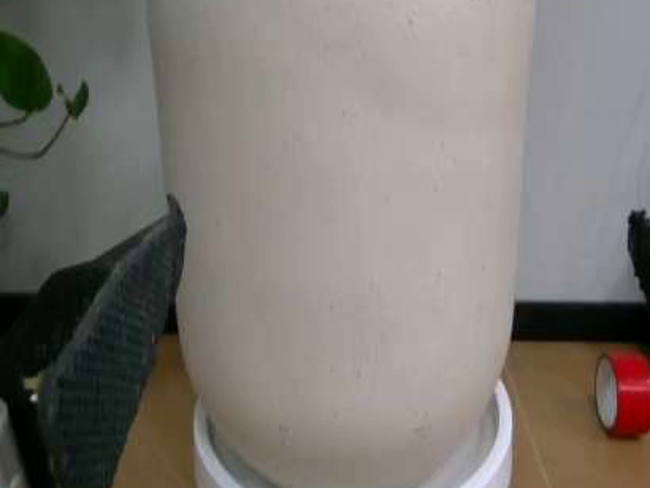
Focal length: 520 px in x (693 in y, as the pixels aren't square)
Input: Out of the spot at (627, 487) and the white plant pot at (343, 187), which one is the farther away?
Output: The spot at (627, 487)
Input: Estimate the distance from the camera to the spot at (371, 319). No need to be exact.
Output: 0.44 m
Input: What's the depth of the spot at (367, 151) in this frame? No need to be exact.
Output: 0.41 m
Input: Distance between the spot at (371, 319) and the spot at (359, 187) please
No need to be exact.
Output: 0.09 m
Input: Is the spot at (389, 138) more distant from the camera than 0.24 m?
Output: Yes
Input: The spot at (359, 187) is how far from the camera? No need to be exact.
Output: 0.41 m
